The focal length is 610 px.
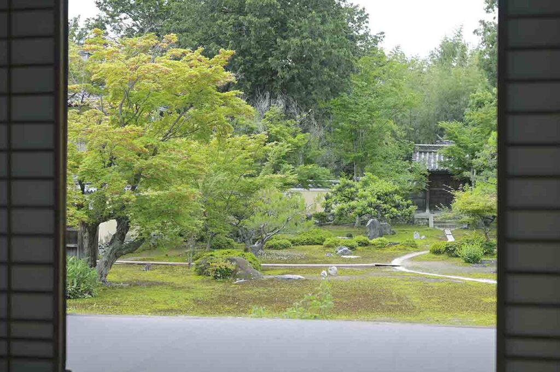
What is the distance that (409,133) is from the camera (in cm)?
1255

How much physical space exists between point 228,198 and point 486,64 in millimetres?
5586

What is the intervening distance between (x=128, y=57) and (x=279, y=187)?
140 inches

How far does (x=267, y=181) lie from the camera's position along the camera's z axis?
10547 mm

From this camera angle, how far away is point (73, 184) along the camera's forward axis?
27.8 ft

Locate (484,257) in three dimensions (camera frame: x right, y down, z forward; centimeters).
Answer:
(357, 124, 1069)

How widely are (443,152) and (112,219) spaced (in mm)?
6425

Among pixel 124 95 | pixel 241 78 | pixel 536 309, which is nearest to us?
pixel 536 309

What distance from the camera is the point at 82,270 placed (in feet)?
27.2

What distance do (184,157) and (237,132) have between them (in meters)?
2.59

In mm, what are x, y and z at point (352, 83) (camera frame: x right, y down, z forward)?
(1442, -2046, 12172)

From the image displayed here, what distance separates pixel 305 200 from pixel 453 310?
3.50 meters

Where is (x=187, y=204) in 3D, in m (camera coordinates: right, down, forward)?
(-1.39, 0.28, 9.14)

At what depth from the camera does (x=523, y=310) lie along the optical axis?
1872 mm

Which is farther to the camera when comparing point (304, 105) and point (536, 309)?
point (304, 105)

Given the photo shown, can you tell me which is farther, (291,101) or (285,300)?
(291,101)

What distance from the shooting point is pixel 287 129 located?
37.6 feet

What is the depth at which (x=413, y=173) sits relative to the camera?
11.9 metres

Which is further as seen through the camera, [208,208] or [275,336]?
[208,208]

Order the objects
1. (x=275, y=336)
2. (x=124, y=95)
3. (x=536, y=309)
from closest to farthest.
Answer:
(x=536, y=309), (x=275, y=336), (x=124, y=95)

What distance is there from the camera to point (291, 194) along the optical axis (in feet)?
35.7

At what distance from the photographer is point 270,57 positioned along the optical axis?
11812mm

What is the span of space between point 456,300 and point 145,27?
26.0ft
